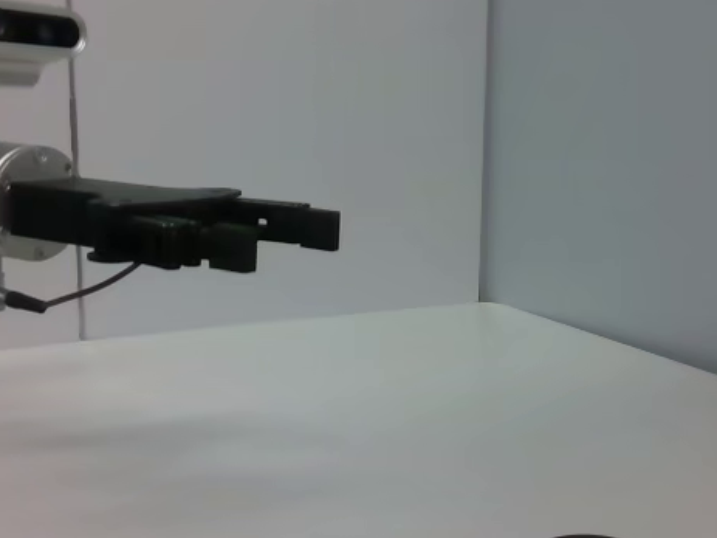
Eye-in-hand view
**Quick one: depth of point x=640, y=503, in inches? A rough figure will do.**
Approx. 19 in

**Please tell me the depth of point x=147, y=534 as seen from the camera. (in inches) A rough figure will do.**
Approx. 18 in

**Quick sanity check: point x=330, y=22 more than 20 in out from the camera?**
Yes

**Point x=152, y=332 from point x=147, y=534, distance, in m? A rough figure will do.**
Approx. 0.40 m

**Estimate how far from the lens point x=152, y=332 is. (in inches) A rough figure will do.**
Approx. 33 in

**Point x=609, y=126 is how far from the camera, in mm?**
Approx. 802 mm

